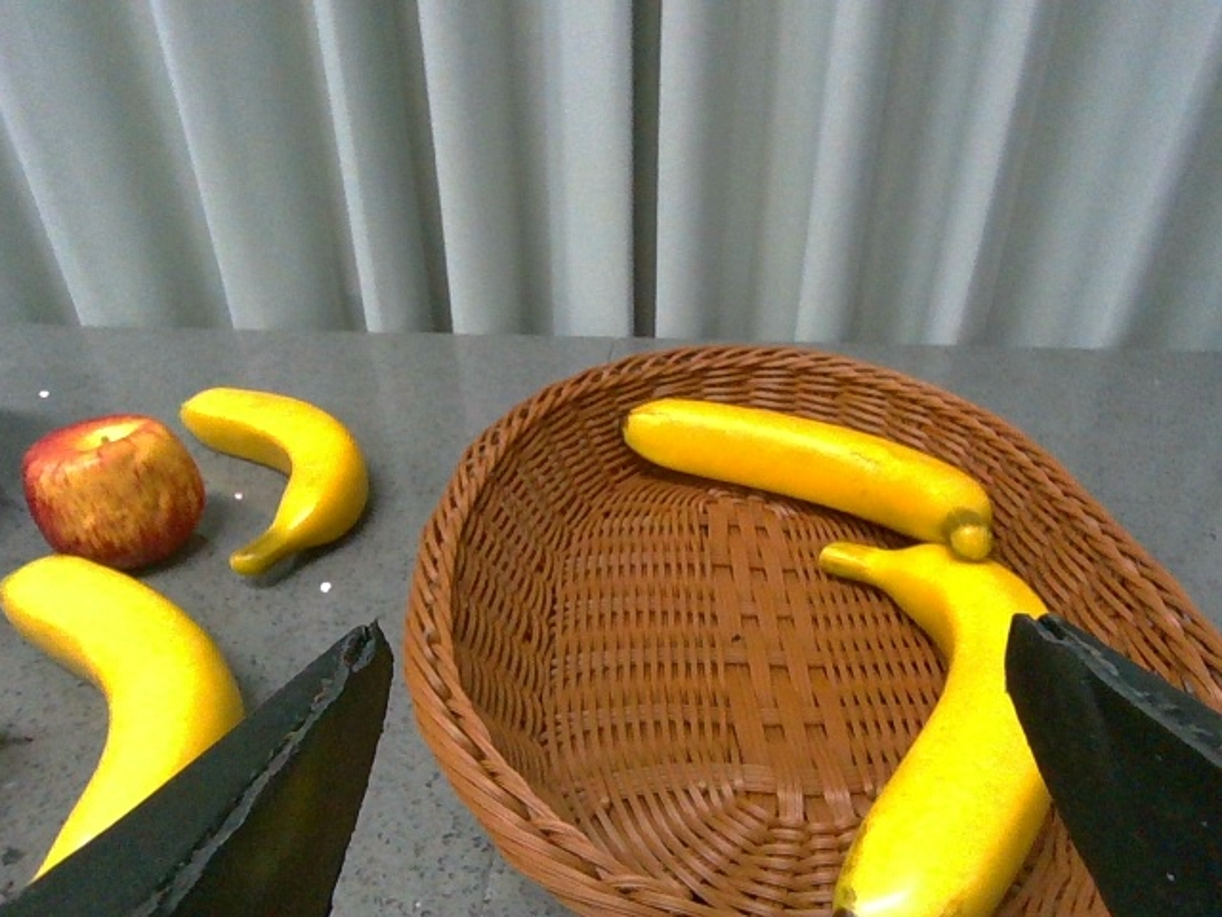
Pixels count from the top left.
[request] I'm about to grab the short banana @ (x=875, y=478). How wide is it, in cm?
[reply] Just about 4 cm.
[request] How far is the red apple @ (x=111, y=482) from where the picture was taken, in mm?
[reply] The depth is 336 mm.
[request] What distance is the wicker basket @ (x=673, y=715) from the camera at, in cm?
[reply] Close to 27 cm.
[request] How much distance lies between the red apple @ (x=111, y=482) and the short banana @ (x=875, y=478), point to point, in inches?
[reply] 13 in
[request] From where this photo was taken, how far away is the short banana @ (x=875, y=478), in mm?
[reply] Estimated at 340 mm.
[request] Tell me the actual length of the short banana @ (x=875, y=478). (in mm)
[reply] I'd put the short banana @ (x=875, y=478) at 178 mm.
